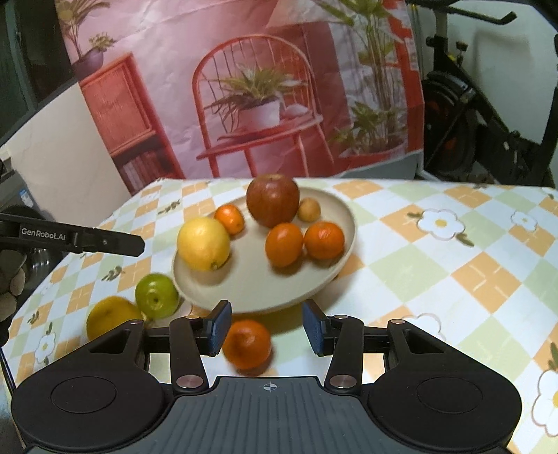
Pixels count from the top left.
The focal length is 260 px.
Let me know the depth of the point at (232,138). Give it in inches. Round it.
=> 32 in.
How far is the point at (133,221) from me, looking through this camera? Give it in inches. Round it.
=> 18 in.
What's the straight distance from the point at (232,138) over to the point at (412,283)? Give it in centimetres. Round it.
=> 77 cm.
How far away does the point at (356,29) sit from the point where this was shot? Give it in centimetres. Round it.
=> 65 cm.
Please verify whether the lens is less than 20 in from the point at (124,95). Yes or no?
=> No.
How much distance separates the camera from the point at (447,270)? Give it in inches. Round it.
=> 7 in.
